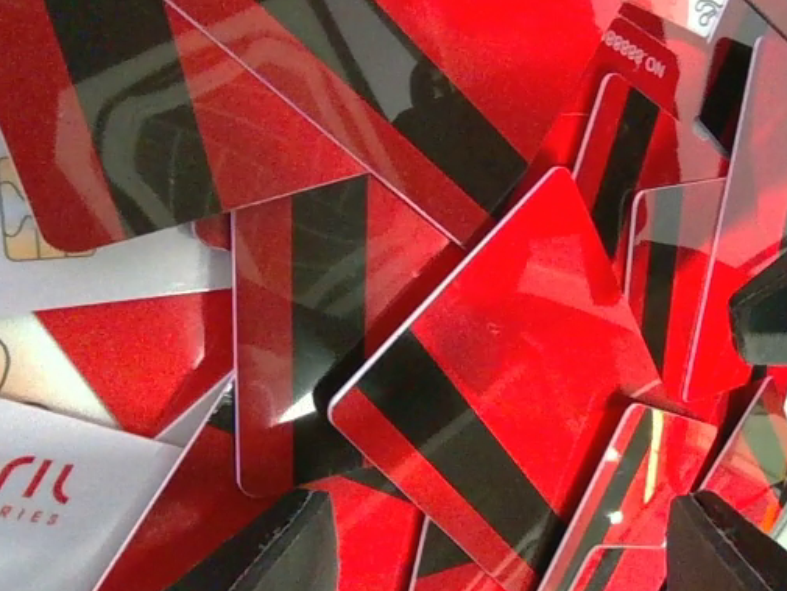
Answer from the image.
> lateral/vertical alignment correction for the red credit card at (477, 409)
Left by 0.5 cm; up by 0.5 cm
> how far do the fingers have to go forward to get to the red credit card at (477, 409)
2.1 cm
